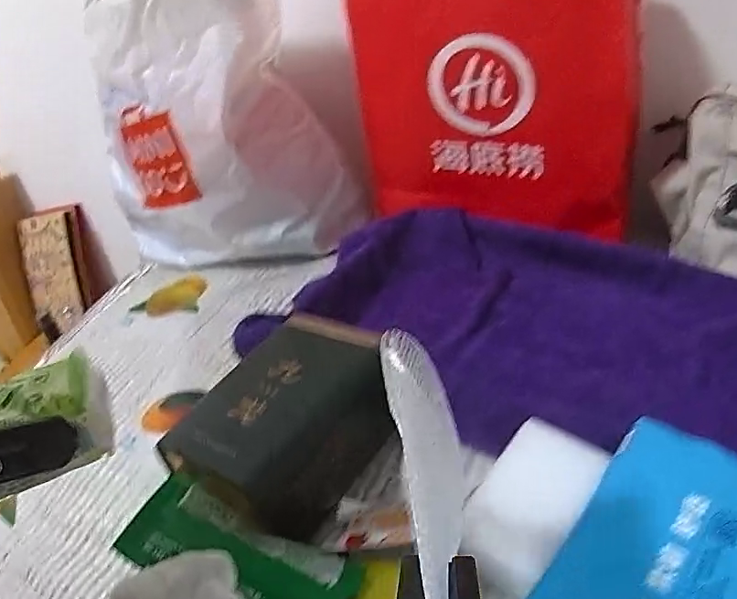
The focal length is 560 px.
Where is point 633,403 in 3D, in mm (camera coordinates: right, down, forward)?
(164, 60, 317)

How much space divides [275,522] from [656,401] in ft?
0.79

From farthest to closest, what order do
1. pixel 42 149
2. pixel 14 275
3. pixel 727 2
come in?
pixel 14 275, pixel 42 149, pixel 727 2

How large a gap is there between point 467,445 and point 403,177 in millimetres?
282

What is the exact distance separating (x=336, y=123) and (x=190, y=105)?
0.705 feet

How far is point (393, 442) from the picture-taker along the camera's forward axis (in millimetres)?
325

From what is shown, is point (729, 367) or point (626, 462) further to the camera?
point (729, 367)

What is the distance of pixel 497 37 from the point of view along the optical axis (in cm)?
39.6

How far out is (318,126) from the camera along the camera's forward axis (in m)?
0.51

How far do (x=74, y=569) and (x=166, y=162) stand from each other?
1.116 ft

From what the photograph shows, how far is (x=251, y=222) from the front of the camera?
505mm

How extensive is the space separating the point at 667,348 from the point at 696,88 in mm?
288

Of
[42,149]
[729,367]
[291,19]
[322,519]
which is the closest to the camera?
[322,519]

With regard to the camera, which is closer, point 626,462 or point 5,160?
point 626,462

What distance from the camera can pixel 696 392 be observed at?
313mm

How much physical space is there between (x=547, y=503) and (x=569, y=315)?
0.20 m

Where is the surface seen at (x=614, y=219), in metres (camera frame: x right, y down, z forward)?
(0.198, -0.073, 0.434)

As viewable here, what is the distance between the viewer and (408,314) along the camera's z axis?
16.86 inches

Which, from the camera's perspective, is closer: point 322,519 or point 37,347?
point 322,519

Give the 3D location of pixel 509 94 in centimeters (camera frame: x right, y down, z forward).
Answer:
(10.5, -16.6, 41.7)

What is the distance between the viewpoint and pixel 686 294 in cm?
38.5

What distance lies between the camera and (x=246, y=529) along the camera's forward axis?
0.25 metres

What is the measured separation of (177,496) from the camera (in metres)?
0.27
